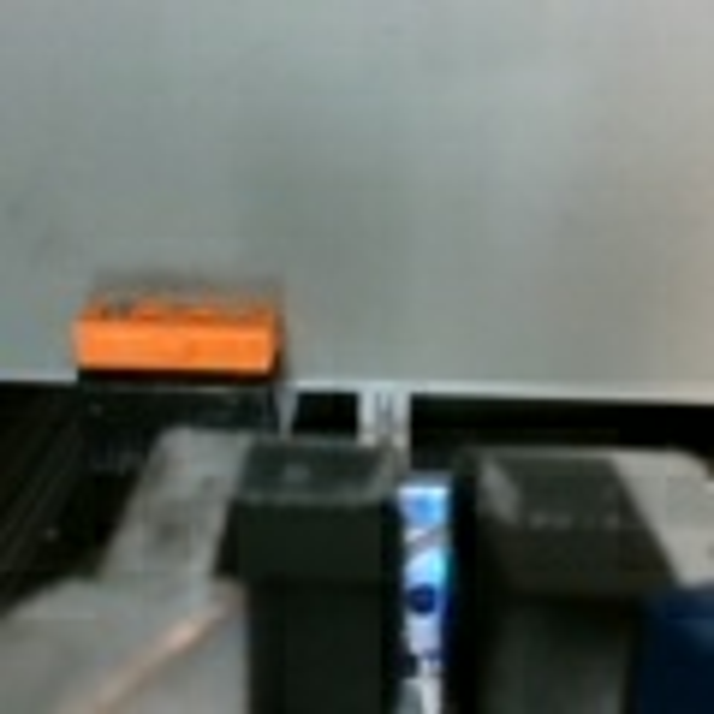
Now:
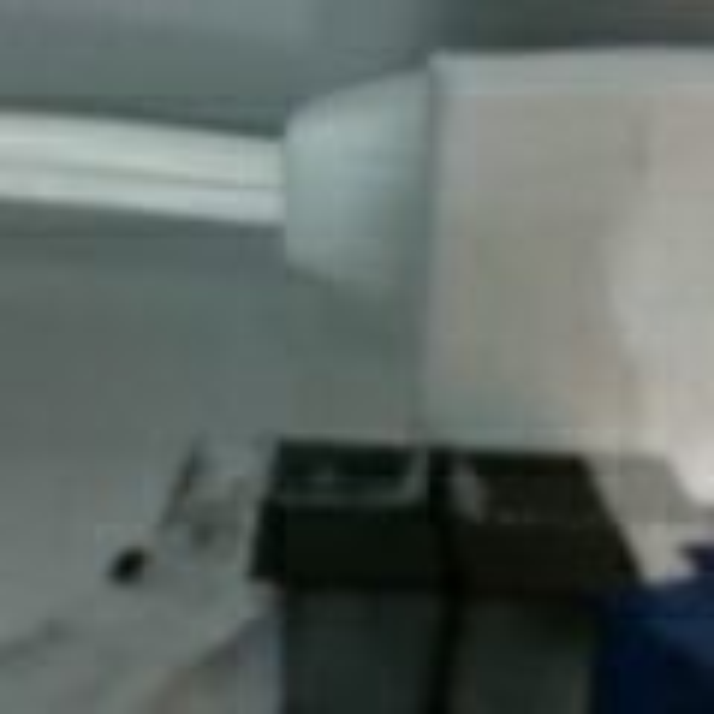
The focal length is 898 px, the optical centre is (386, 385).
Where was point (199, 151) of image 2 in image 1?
out of view
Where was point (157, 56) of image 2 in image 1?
out of view
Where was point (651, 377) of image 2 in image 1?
out of view
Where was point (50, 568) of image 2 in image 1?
[253, 90]
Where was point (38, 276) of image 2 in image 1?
out of view
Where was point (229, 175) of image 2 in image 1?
out of view
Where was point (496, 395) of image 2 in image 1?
out of view
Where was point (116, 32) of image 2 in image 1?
out of view
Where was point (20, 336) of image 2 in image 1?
out of view
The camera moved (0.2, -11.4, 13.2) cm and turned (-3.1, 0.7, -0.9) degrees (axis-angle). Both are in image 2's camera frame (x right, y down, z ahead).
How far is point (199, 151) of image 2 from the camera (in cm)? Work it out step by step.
Match in image 1: out of view, so can't triangulate
Estimated depth ~ 7.1 cm
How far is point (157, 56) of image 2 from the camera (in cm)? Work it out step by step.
Match in image 1: out of view, so can't triangulate
Estimated depth ~ 7.6 cm
